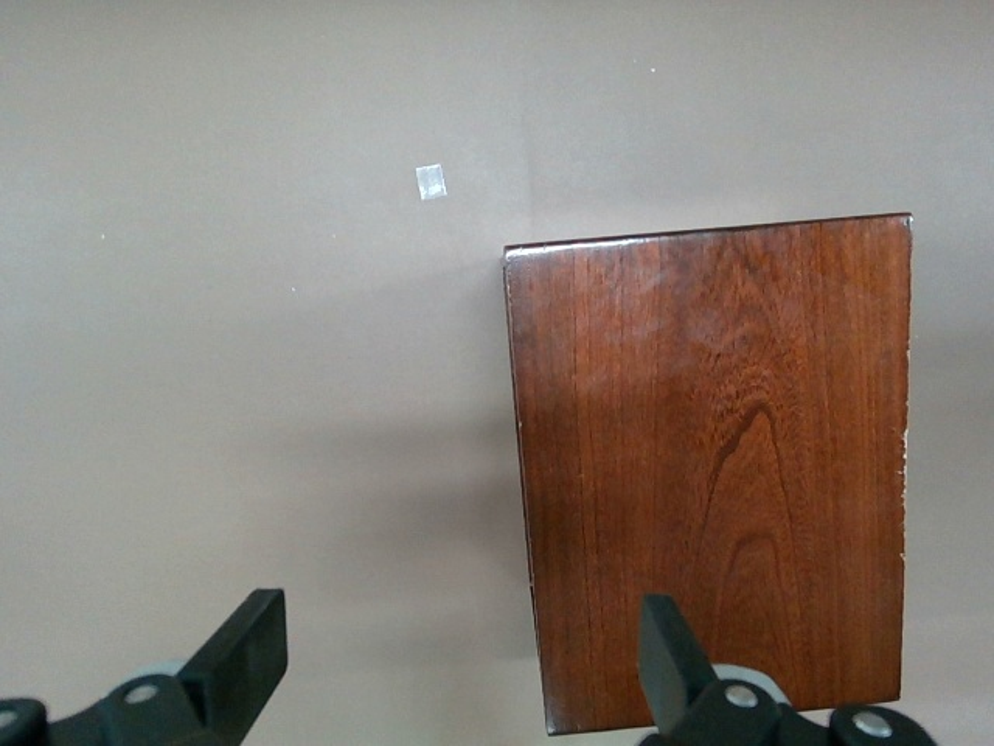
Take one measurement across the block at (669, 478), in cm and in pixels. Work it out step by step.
Actual span ≈ 25.5 cm
Edge pixels: (524, 491), (904, 458)
Span in the image = √((904 − 524)² + (491 − 458)²) = 381 px
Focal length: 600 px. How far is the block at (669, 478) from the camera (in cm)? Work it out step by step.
Depth = focal length × actual span / span in the image = 600 × 25.5 / 381 = 40.2 cm
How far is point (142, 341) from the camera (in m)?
0.579
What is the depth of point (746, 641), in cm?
41.7
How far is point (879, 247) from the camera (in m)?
0.375
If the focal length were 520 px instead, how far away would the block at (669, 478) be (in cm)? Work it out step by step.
Depth = focal length × actual span / span in the image = 520 × 25.5 / 381 = 34.8 cm
